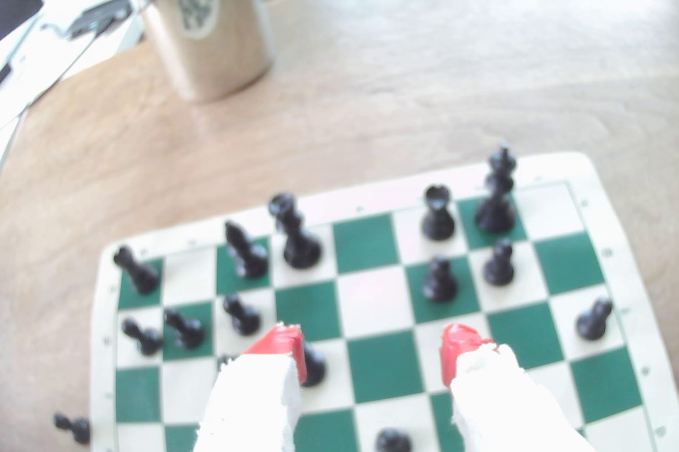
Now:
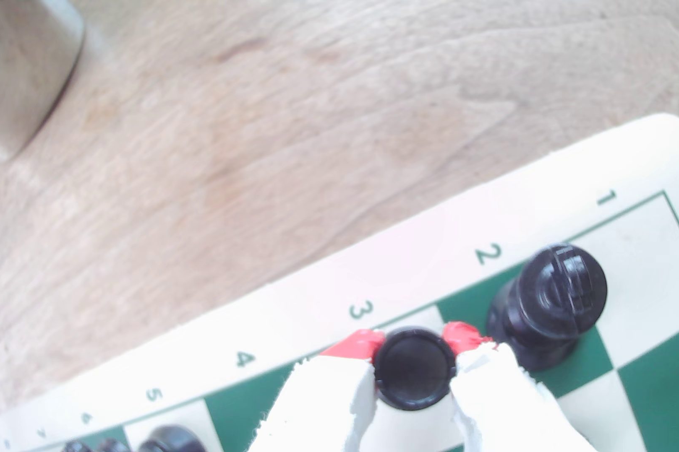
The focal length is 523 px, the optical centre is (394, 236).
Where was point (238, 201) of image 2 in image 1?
[370, 150]
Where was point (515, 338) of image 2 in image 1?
[484, 206]
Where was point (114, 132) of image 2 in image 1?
[299, 108]
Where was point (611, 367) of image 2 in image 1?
[527, 239]
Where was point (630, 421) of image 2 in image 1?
[535, 265]
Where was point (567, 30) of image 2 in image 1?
[539, 114]
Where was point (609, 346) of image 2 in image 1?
[528, 230]
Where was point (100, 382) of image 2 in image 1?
[260, 215]
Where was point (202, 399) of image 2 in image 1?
[328, 225]
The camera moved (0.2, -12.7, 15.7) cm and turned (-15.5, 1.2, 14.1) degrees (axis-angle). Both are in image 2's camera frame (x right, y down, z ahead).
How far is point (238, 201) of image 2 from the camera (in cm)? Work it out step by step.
Same point in image 1: (370, 150)
Lens distortion: too large to triangulate
Depth by eye ≈ 15.6 cm
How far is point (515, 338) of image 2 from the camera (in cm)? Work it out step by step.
Same point in image 1: (484, 206)
Lens distortion: small
Without the rotation = (484, 206) rotated by (15.5, -1.2, -14.1) degrees = (449, 38)
Disparity in y = 38 − 338 = -300 px
Pixels from centre = 38 − 236 = -198 px
Depth = (focal length × move down − pixels from centre × move ahead) ÷ disparity = (523 × (-12.7) − (-198) × 15.7) ÷ (-300) = (-6642.1 − (-3108.6)) ÷ (-300) = -3533.5 ÷ (-300) = 11.8 cm
